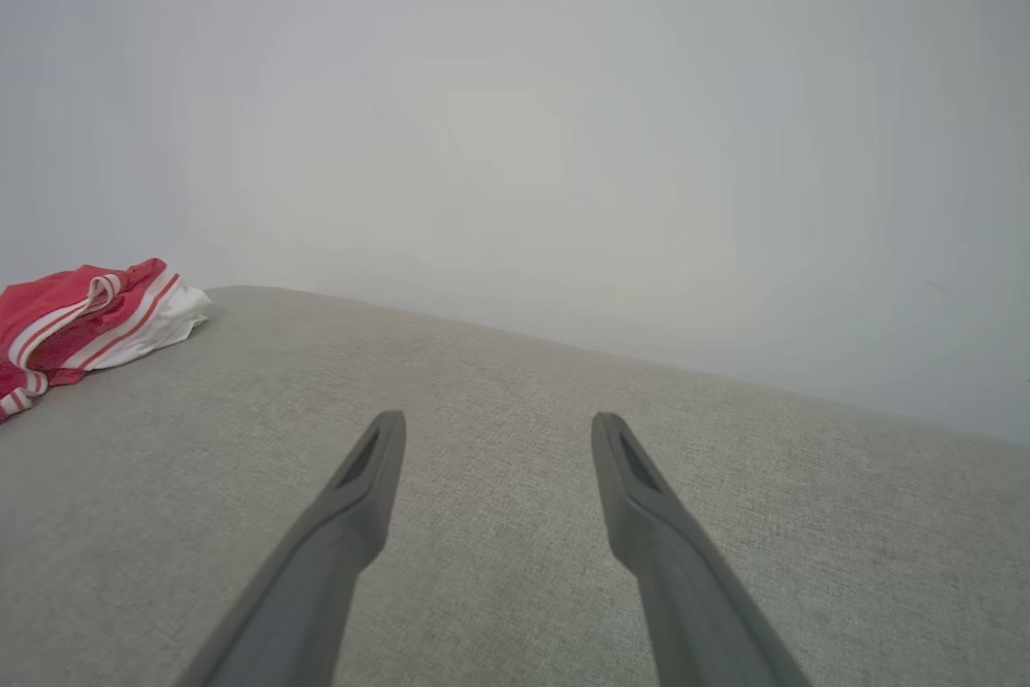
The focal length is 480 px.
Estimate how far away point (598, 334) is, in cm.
50.9
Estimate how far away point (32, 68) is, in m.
0.698
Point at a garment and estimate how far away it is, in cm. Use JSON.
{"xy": [44, 343], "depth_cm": 35.7}
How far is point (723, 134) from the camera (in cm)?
36.5
